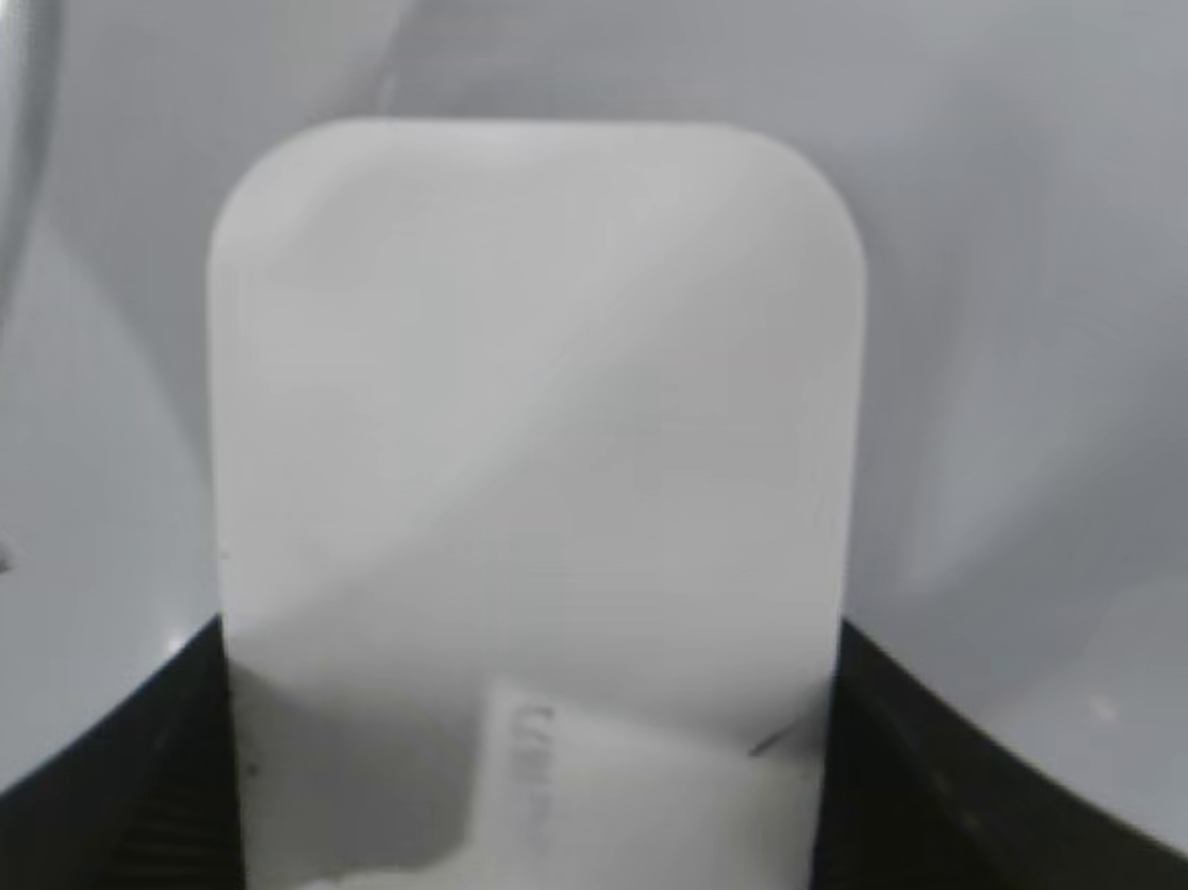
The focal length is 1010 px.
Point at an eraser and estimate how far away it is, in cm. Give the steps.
Position in the image: (531, 453)
Endpoints: (218, 552), (845, 552)
Size in pixels = 845 - 218 = 627 px
Actual size: about 5.9 cm
Depth = focal length * actual size / size in pixels = 1010 * 5.9 / 627 = 9.5 cm
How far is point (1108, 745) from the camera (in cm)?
13.8
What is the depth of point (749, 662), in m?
0.097
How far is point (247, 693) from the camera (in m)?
0.100
